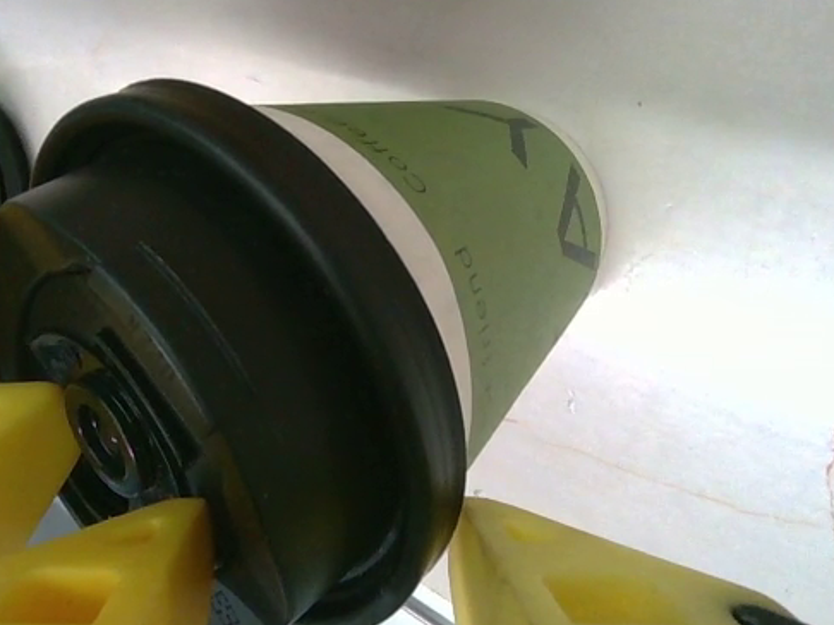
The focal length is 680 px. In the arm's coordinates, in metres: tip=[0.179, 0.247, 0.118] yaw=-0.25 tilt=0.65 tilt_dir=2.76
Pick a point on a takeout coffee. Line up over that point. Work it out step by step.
Takeout coffee: at (500, 222)
Where the gripper would land: (334, 531)
Gap right in the picture ≈ 0.002 m
Gap up in the picture ≈ 0.034 m
Picture right, in the arm's axes = (cos(yaw), sin(yaw)) = (cos(-0.25), sin(-0.25)) = (0.969, -0.247)
Picture up, in the arm's axes = (-sin(yaw), cos(yaw)) = (0.247, 0.969)
Move = gap right × picture right + gap up × picture up = 0.002 × (0.969, -0.247) + 0.034 × (0.247, 0.969) = (0.010, 0.032) m
Target = tip + move = (0.179, 0.247) + (0.010, 0.032) = (0.189, 0.279) m
Distance to move = √(0.010² + 0.032²) = 0.034 m
Lined up to begin with (within 0.02 m)? 0.034 ≥ 0.02, so no
